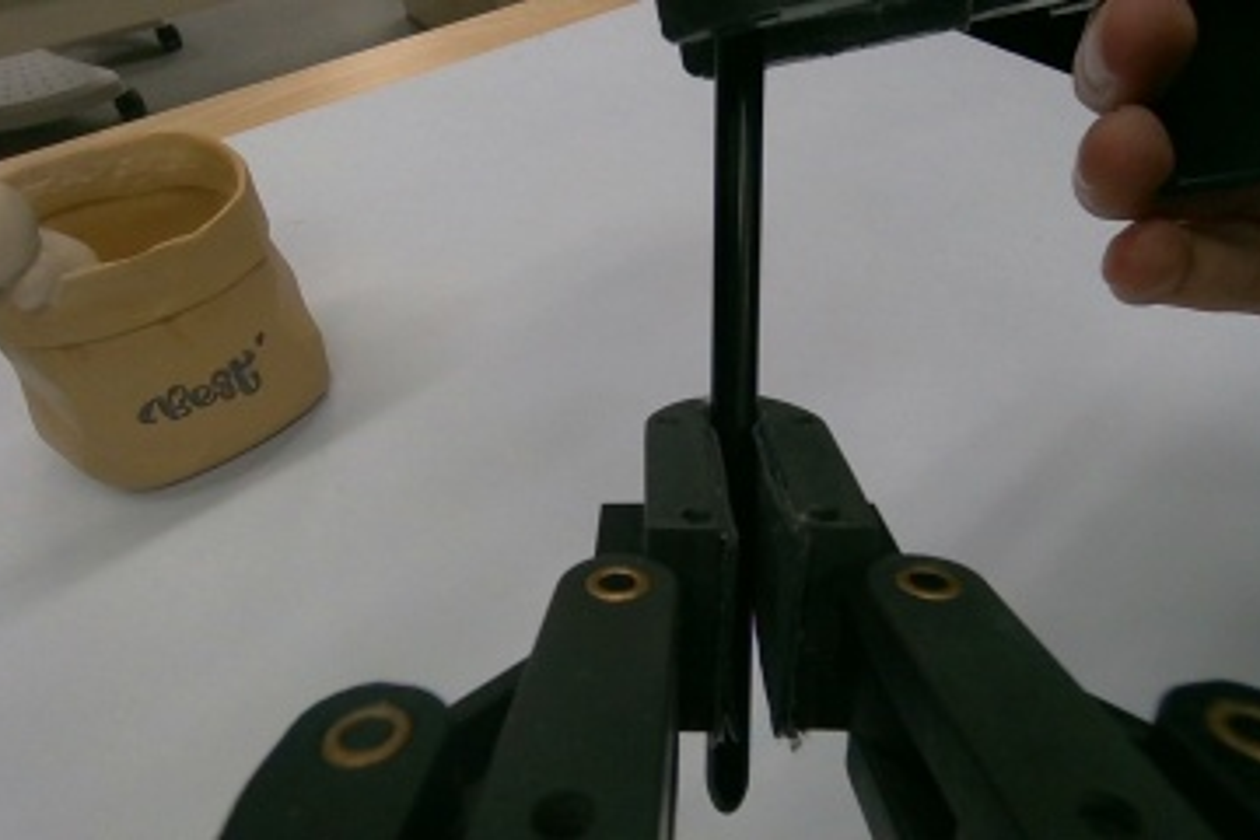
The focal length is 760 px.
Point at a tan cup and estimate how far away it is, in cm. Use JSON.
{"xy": [169, 362], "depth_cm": 20.5}
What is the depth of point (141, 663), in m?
0.198
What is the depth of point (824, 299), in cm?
29.0
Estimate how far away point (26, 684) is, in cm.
19.4
